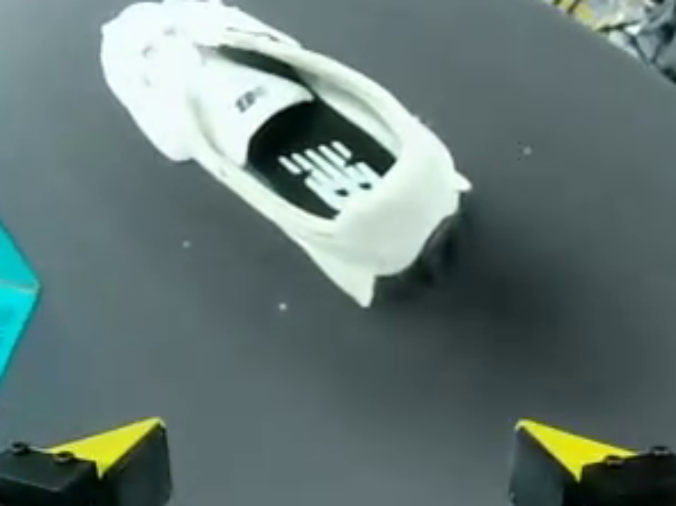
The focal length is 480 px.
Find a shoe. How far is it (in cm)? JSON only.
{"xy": [321, 152], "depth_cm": 25.9}
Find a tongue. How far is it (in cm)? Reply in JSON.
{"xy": [239, 97], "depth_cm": 22.8}
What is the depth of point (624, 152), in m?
0.261
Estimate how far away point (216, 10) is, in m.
0.295
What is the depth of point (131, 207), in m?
0.330
